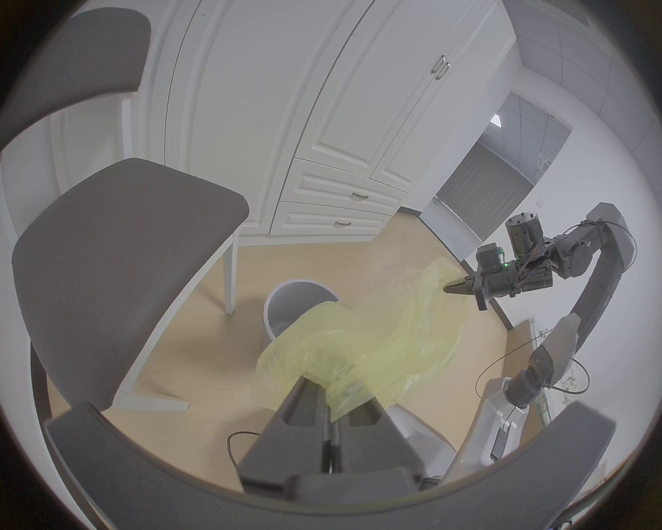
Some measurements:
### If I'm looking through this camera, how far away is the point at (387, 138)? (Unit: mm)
636 mm.

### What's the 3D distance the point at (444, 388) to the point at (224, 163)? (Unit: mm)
1332 mm.

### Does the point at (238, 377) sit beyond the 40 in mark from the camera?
No.

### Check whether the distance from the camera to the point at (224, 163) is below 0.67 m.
Yes.

